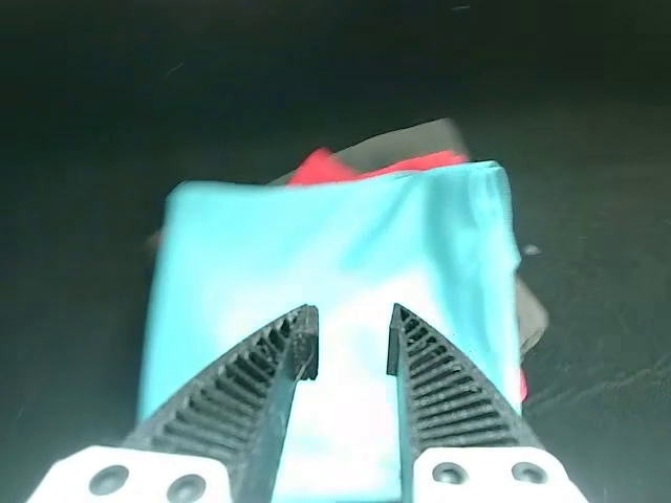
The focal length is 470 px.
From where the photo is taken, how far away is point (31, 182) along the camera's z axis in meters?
0.28

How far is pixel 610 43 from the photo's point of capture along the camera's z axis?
0.36m

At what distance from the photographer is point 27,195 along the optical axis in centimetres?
27.6

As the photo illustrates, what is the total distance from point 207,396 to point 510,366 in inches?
5.99

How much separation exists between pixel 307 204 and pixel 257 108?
0.319ft

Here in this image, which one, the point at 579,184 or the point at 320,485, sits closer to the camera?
the point at 320,485

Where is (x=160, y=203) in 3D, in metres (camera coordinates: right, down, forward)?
(-0.101, -0.024, 0.285)

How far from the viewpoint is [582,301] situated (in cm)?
30.4

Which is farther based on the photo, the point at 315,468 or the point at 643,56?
the point at 643,56

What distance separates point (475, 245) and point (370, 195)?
0.06 metres

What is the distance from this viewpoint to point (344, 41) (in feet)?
1.09

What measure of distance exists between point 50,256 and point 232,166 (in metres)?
0.11

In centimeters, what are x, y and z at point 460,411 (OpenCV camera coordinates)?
(2.6, 3.3, 9.3)

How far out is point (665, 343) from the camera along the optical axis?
0.30 m

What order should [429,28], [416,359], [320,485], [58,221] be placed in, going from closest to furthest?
[416,359] < [320,485] < [58,221] < [429,28]

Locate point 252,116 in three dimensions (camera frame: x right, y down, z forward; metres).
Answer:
(-0.050, -0.082, 0.308)

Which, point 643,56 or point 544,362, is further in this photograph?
point 643,56

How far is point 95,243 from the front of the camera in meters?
0.27

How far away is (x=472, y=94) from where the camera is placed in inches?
13.18

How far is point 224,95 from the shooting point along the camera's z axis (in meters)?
0.31

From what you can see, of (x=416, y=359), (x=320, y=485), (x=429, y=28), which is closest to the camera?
(x=416, y=359)

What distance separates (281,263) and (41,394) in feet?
0.47

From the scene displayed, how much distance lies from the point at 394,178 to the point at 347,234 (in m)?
0.04
